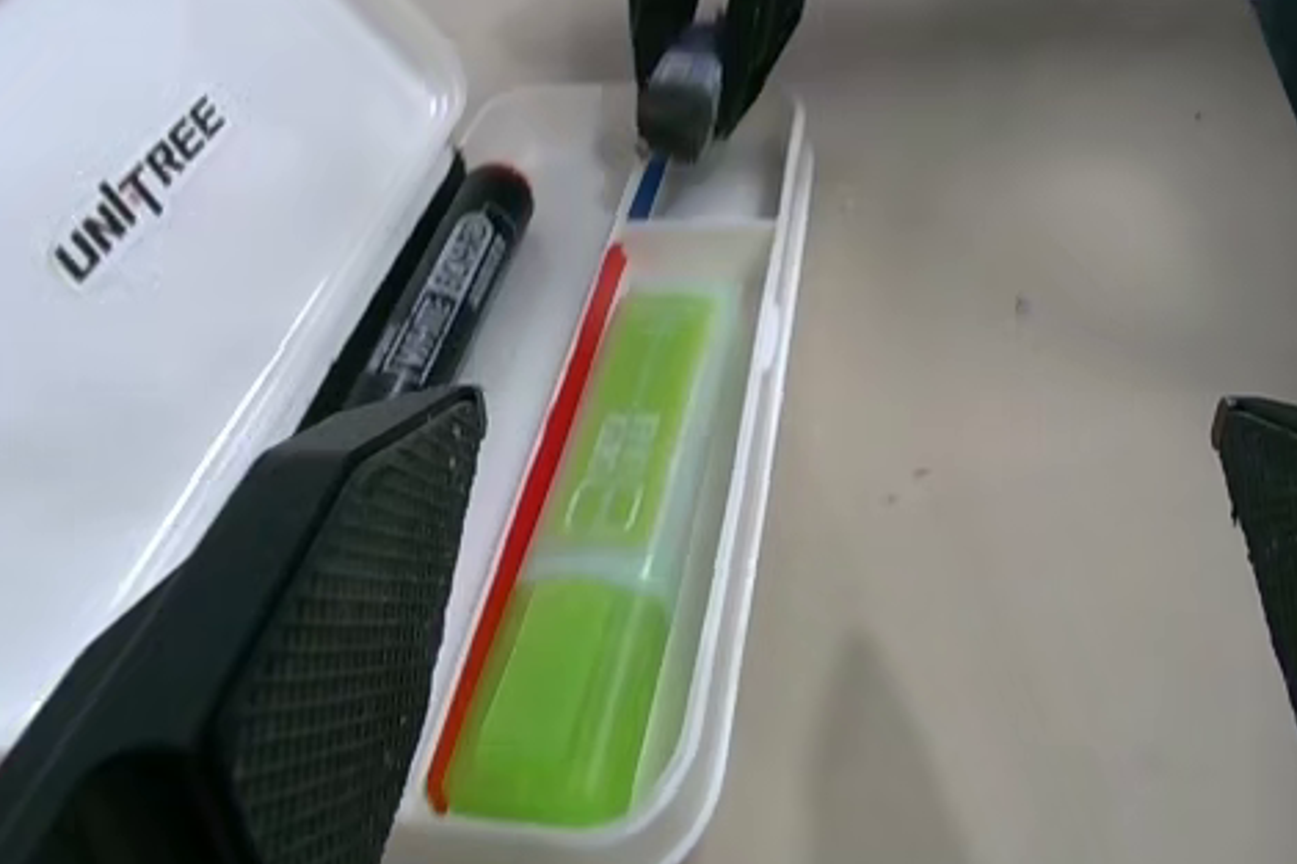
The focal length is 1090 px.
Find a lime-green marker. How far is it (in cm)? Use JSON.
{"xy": [550, 746], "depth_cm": 15.5}
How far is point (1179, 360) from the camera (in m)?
0.216
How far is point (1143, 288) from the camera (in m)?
0.231
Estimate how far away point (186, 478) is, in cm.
19.0
